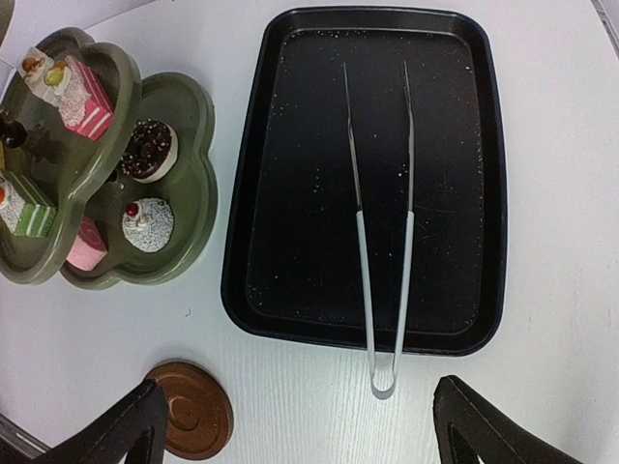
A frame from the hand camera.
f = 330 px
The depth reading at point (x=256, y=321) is 28.6 centimetres.
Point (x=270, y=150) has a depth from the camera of 31.9 centimetres.
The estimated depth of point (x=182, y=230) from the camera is 31.9 centimetres.
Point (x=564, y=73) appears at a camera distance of 26.9 centimetres.
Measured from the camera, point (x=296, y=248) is 29.9 centimetres away.
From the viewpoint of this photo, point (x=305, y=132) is 31.5 centimetres away.
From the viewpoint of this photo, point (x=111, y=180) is 33.2 centimetres away.
